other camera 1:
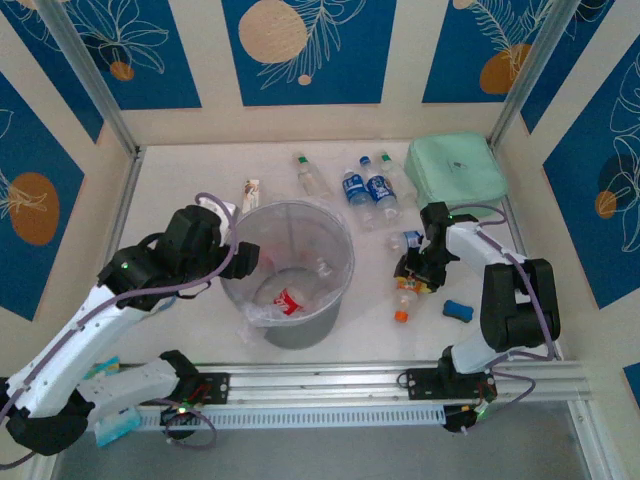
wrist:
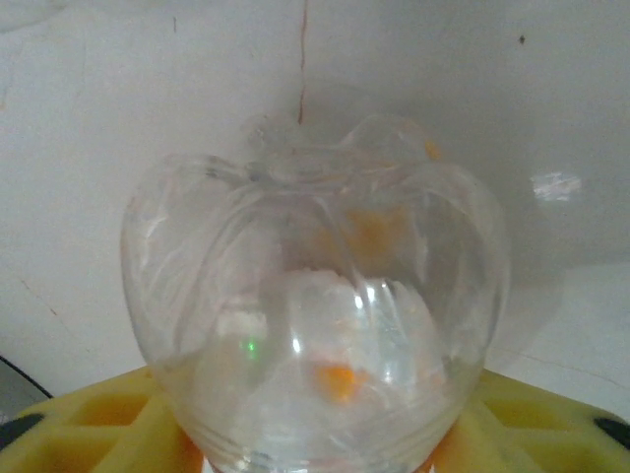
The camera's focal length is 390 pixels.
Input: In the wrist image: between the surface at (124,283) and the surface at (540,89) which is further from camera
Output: the surface at (124,283)
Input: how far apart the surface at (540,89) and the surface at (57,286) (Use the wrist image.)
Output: about 16.8 cm
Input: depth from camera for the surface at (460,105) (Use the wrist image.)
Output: about 8.0 cm
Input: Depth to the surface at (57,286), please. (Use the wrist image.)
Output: about 14.8 cm
